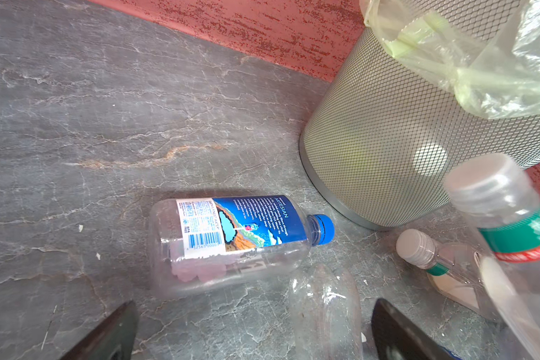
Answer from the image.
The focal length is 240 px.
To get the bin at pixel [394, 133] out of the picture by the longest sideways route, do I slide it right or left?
Left.
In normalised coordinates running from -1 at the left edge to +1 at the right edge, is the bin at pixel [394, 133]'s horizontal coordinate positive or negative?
Positive.
